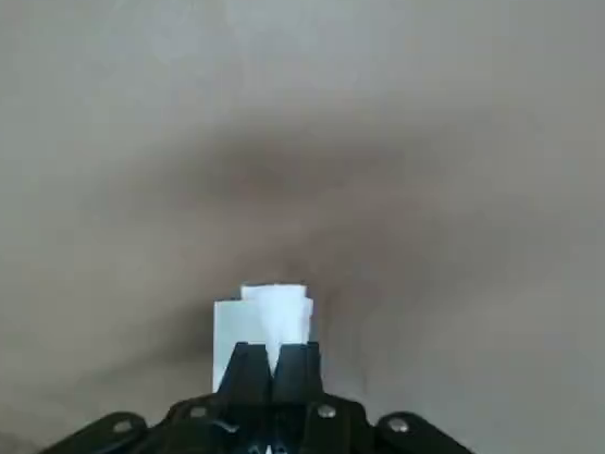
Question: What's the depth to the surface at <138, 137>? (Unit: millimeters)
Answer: 175 mm

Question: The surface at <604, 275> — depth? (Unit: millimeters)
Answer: 205 mm

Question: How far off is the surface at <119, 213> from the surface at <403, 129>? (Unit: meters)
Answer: 0.129 m

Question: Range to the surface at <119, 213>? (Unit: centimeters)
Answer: 18.5 cm

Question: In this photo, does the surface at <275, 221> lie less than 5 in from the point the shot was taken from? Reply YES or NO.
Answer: NO

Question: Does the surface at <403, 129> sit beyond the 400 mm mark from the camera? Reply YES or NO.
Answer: NO

